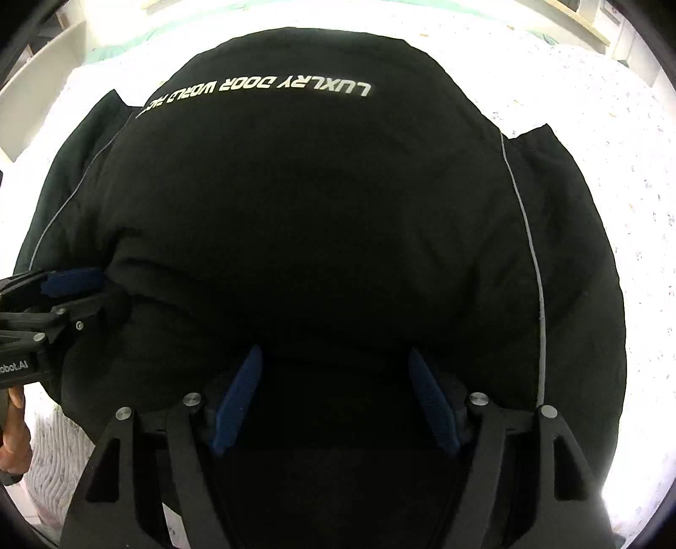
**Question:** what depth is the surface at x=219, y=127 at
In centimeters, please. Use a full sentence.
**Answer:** The distance from the camera to the surface at x=219, y=127 is 11.0 centimetres.

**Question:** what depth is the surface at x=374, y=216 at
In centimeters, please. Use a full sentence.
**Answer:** The distance from the camera to the surface at x=374, y=216 is 10.8 centimetres.

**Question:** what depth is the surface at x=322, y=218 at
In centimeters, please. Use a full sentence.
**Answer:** The distance from the camera to the surface at x=322, y=218 is 10.7 centimetres.

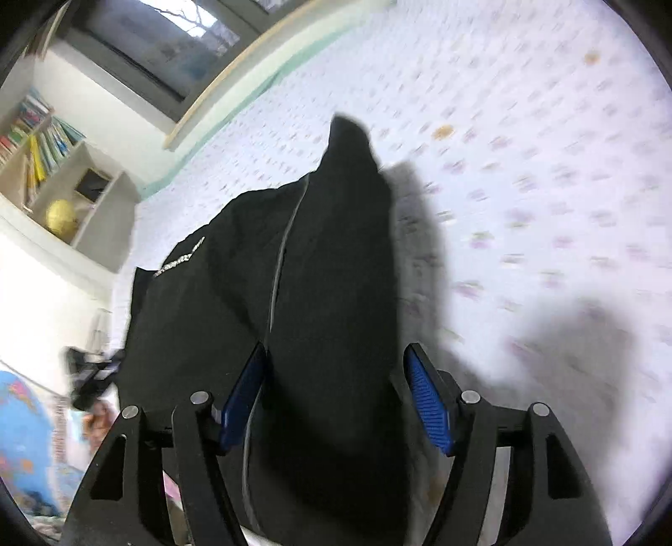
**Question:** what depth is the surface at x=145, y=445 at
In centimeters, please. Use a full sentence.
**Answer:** The distance from the camera to the surface at x=145, y=445 is 5.1 centimetres.

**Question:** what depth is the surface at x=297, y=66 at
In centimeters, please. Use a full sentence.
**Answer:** The distance from the camera to the surface at x=297, y=66 is 61.5 centimetres.

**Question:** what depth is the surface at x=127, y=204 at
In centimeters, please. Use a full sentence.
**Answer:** The distance from the camera to the surface at x=127, y=204 is 108.2 centimetres.

